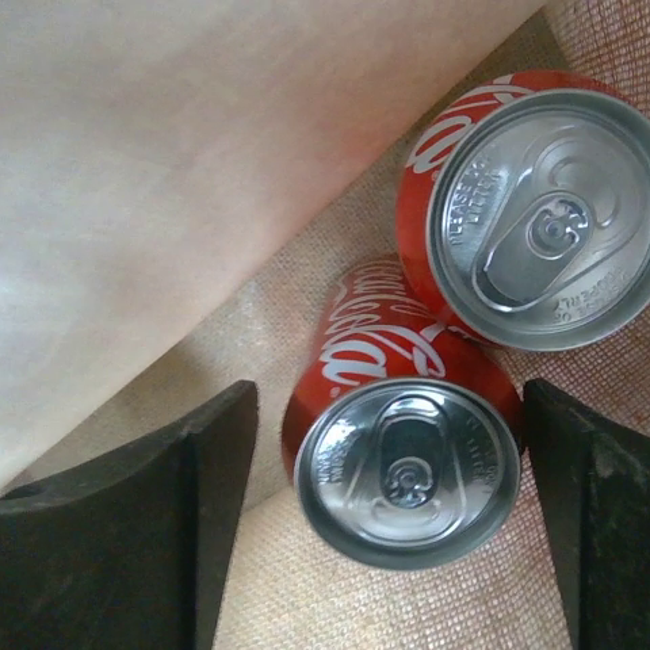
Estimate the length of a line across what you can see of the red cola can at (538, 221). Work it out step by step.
True size ≈ 5.8 cm
Opposite edges: (512, 345), (570, 74)
Size in pixels = √((570 - 512)² + (345 - 74)²) = 277 px
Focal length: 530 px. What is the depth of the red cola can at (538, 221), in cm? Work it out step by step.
Distance = focal length × true size / size in pixels = 530 × 5.8 / 277 = 11.1 cm
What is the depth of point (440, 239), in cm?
11.5
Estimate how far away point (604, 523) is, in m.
0.093
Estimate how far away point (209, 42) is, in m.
0.097
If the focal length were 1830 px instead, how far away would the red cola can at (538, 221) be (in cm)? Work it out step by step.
Distance = focal length × true size / size in pixels = 1830 × 5.8 / 277 = 38.3 cm
